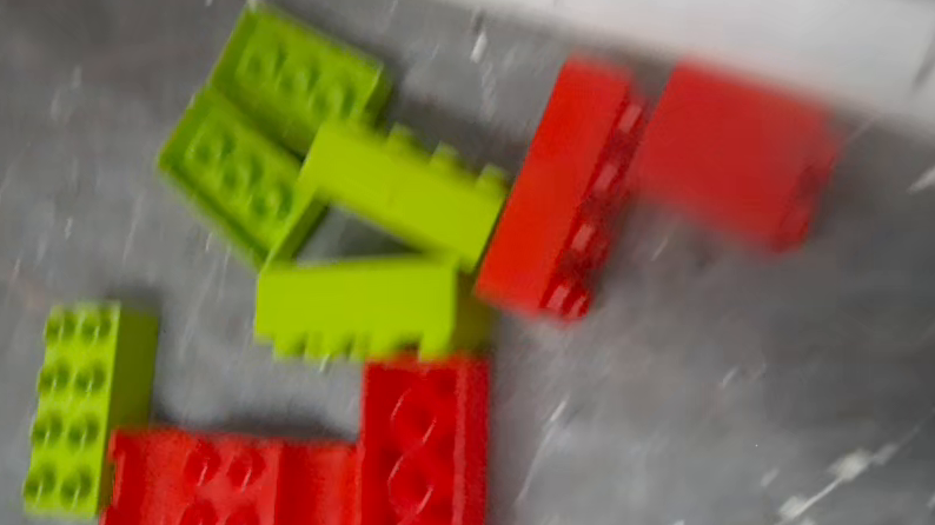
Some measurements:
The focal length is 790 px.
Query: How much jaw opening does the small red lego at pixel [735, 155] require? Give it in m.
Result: Approximately 0.043 metres
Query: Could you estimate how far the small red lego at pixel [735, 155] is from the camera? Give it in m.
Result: Approximately 0.188 metres
